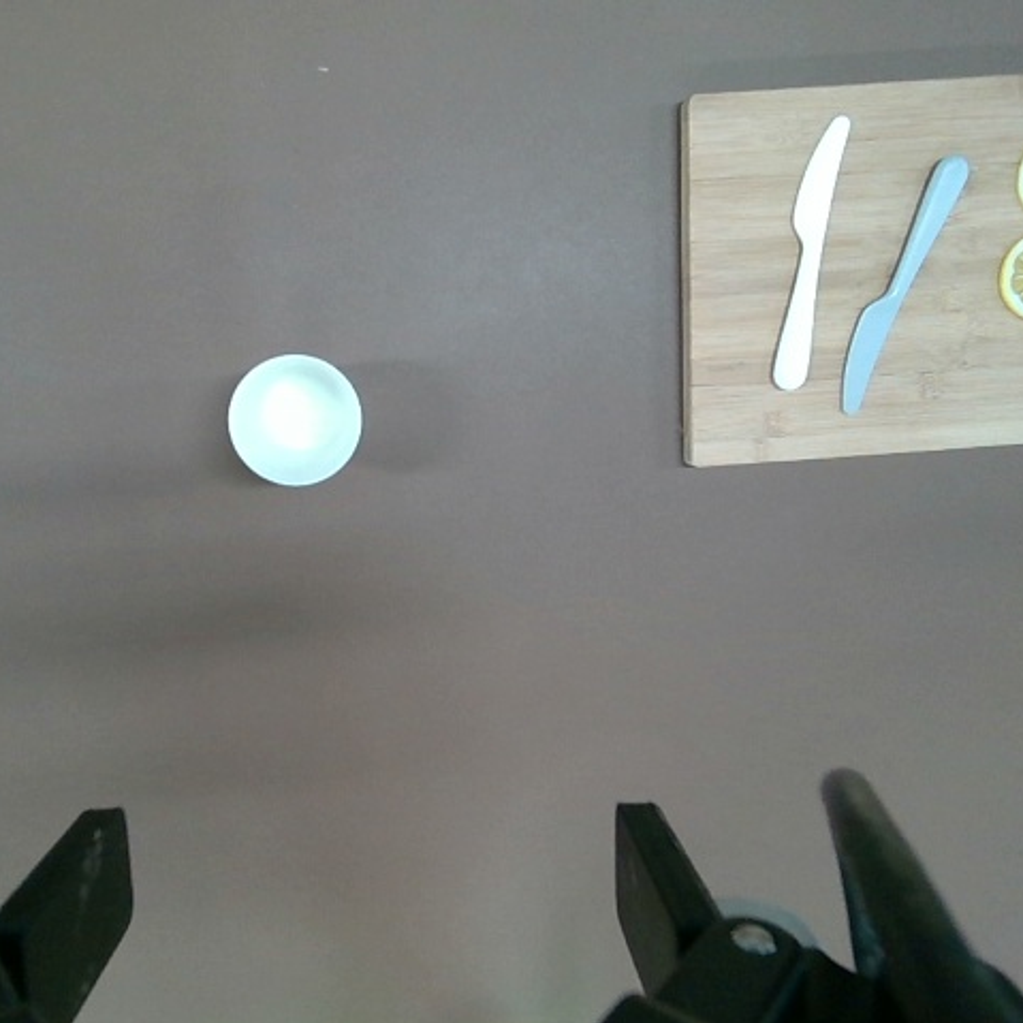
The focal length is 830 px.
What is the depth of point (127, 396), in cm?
55.1
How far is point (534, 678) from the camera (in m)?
0.60
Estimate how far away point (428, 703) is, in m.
0.60
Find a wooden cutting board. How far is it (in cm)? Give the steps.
Pixel: (972, 374)
Endpoints: (883, 83), (905, 452)
Size in pixels = √((905 - 883)² + (452 - 83)²) = 370 px
True size ≈ 24.0 cm
Depth = focal length · true size / size in pixels = 830 · 24.0 / 370 = 53.8 cm
